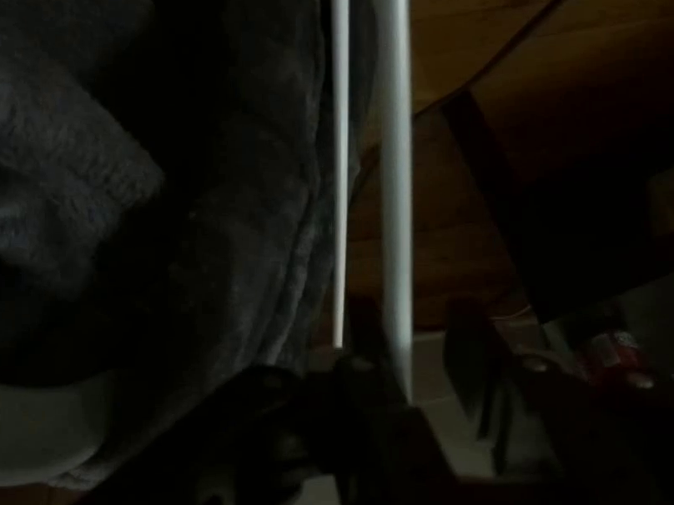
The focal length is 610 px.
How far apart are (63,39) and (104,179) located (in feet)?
0.541

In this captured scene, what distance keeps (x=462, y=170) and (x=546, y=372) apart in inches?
37.97

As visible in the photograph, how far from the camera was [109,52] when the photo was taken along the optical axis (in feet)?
1.137

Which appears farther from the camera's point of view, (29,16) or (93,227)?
(29,16)

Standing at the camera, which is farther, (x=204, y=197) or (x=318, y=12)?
(x=318, y=12)

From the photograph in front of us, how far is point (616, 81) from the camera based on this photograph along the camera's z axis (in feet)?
3.260

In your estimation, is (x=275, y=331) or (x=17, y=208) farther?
(x=275, y=331)

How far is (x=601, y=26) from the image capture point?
3.030 feet

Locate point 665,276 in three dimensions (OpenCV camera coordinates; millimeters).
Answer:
(336, 25, 650)

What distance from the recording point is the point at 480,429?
0.467 feet

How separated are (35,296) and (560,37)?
910 mm

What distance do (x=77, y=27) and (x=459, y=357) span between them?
0.956 feet

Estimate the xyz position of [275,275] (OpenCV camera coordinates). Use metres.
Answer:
(-0.024, 0.009, 0.233)

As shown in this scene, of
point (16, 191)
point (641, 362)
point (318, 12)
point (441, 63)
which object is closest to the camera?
point (16, 191)

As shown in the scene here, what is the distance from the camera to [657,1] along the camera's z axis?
35.86 inches

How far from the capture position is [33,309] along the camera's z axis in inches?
7.19

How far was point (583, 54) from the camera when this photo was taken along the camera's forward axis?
3.123 feet

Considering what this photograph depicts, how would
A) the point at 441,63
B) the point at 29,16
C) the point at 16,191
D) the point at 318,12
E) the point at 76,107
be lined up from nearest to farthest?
the point at 16,191 → the point at 76,107 → the point at 29,16 → the point at 318,12 → the point at 441,63

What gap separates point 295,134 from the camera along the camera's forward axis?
27.6 centimetres

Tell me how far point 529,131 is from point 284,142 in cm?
85.3

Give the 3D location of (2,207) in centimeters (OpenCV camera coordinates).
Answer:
(-9.2, -1.3, 16.4)

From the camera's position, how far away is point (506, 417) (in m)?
0.127

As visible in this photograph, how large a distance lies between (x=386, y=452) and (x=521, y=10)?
0.913 m
